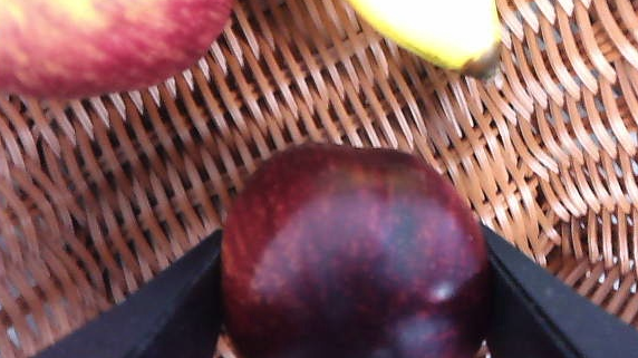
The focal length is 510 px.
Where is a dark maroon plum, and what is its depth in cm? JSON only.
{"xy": [358, 284], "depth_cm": 9.5}
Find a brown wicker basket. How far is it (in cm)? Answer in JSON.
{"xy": [573, 151], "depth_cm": 14.6}
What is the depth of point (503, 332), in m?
0.100
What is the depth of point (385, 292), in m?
0.094
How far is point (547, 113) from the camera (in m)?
0.149
